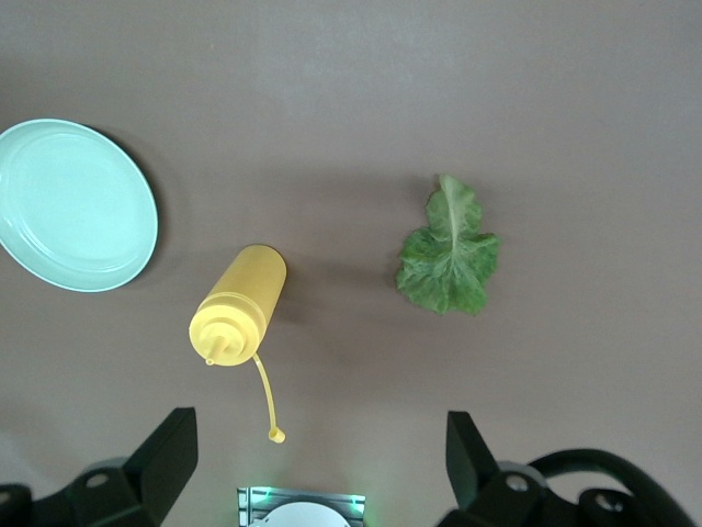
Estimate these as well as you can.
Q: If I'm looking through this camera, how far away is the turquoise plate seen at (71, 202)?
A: ~49.4 centimeters.
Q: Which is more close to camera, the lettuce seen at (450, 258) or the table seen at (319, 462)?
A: The lettuce.
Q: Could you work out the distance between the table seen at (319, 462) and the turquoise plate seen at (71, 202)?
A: ~48.1 centimeters.
